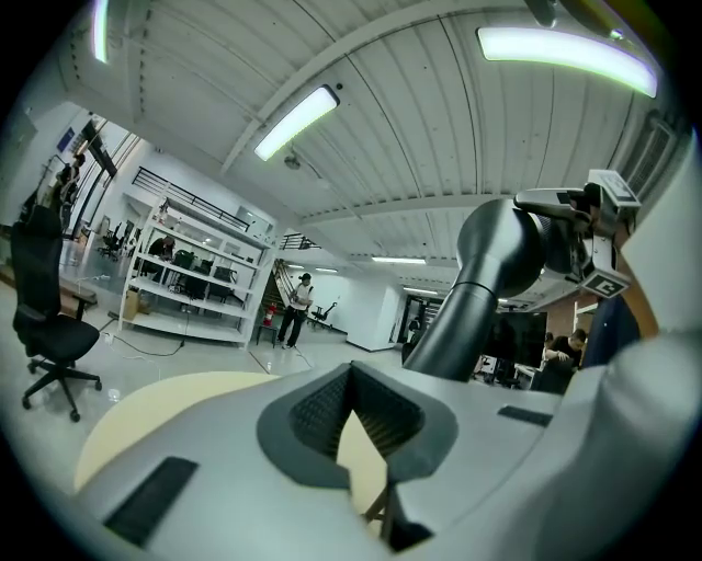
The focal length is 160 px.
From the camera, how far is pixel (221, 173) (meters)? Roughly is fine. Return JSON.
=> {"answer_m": 2.2}
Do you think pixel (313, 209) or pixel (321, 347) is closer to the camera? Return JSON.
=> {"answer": "pixel (313, 209)"}
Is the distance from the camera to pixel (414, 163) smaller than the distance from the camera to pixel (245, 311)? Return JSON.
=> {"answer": true}
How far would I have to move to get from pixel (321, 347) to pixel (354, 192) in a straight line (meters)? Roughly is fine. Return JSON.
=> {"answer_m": 3.9}
